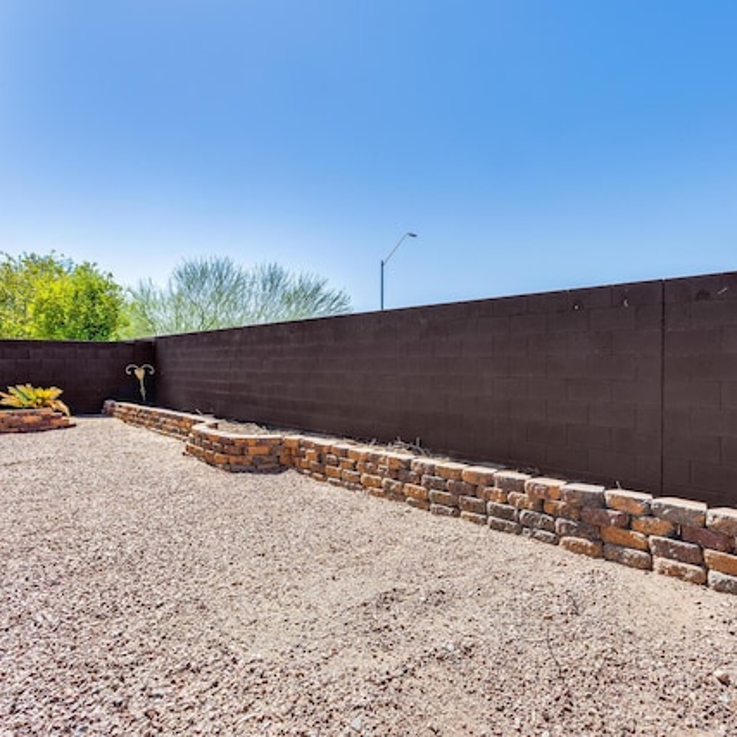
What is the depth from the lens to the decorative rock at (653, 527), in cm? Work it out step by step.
Opposite edges: (630, 522), (677, 531)
Physical span parallel to the image plane ≈ 29.0 cm
Apparent span = √((677 - 630)² + (531 - 522)²) = 48 px
Focal length ≈ 510 px
Depth = focal length × physical span / apparent span = 510 × 29.0 / 48 = 308.1 cm
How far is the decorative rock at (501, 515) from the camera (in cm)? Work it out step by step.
Opposite edges: (486, 514), (519, 514)
Physical span parallel to the image plane ≈ 24.7 cm
Apparent span = 519 - 486 = 33 px
Depth = focal length × physical span / apparent span = 510 × 24.7 / 33 = 381.7 cm
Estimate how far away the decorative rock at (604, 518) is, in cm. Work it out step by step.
Opposite edges: (579, 515), (629, 519)
Physical span parallel to the image plane ≈ 32.2 cm
Apparent span = √((629 - 579)² + (519 - 515)²) = 50 px
Depth = focal length × physical span / apparent span = 510 × 32.2 / 50 = 328.4 cm
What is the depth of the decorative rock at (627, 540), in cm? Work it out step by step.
Opposite edges: (600, 532), (648, 543)
Physical span parallel to the image plane ≈ 31.3 cm
Apparent span = √((648 - 600)² + (543 - 532)²) = 49 px
Depth = focal length × physical span / apparent span = 510 × 31.3 / 49 = 325.8 cm
